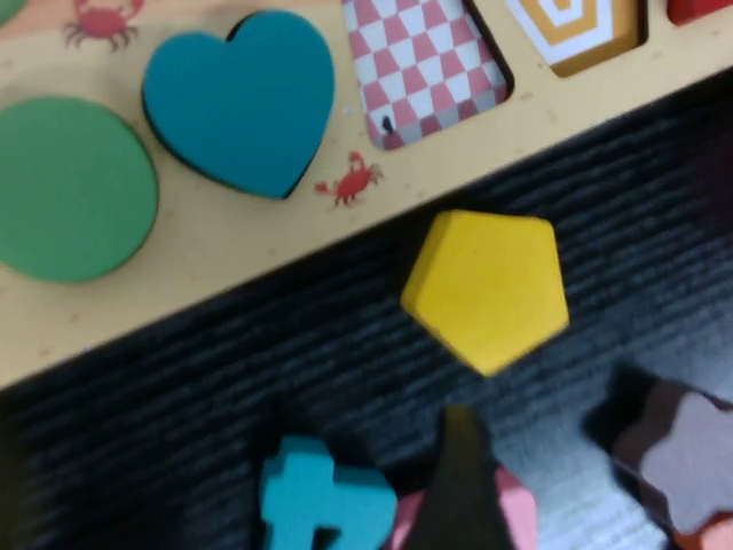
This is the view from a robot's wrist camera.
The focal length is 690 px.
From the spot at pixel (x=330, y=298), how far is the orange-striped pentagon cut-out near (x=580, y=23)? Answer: Approximately 8.2 centimetres.
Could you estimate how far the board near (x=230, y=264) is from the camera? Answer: Approximately 14.4 centimetres.
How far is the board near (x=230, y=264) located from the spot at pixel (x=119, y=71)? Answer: Approximately 4.3 centimetres.
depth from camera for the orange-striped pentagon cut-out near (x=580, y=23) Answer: Approximately 15.5 centimetres.
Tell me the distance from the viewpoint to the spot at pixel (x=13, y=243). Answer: Approximately 13.0 centimetres.
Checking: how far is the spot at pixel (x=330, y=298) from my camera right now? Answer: Approximately 15.2 centimetres.
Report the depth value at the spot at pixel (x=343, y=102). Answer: Approximately 14.6 centimetres.
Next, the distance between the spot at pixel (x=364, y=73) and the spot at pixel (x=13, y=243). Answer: Approximately 7.8 centimetres.
